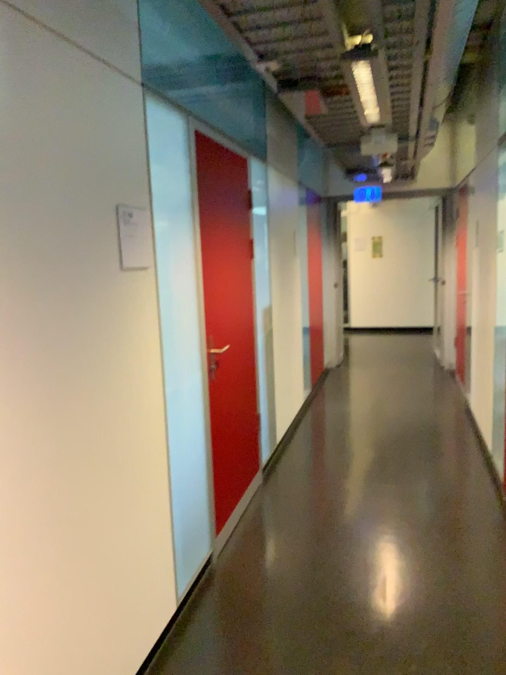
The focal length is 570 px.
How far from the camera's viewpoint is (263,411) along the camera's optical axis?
387 centimetres

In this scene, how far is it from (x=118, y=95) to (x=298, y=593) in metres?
2.16

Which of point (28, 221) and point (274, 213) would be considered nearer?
point (28, 221)

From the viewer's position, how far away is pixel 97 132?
1.76 metres

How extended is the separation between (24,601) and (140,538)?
0.66 m

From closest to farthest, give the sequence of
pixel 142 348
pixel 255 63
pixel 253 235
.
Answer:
pixel 142 348 → pixel 255 63 → pixel 253 235

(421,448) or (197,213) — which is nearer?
(197,213)

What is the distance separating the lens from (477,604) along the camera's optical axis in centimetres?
242

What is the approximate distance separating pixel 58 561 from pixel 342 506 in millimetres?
2148

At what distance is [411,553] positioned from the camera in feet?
9.24

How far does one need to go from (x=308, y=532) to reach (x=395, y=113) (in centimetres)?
244

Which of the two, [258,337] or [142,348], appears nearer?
[142,348]

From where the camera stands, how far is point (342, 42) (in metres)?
2.20

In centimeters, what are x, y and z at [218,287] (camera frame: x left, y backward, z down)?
(17, -294, -22)

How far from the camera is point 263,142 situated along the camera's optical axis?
3.92 m

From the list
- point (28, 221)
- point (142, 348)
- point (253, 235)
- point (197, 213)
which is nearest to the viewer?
point (28, 221)

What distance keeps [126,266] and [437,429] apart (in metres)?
3.53

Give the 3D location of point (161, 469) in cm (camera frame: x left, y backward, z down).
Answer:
(36, -221, 54)

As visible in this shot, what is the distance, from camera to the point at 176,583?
239 centimetres

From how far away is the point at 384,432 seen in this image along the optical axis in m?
4.68

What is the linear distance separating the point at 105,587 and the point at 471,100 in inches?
173

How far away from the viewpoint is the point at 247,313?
11.4 ft

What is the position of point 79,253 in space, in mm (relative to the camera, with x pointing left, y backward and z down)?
(505, -1651, -225)
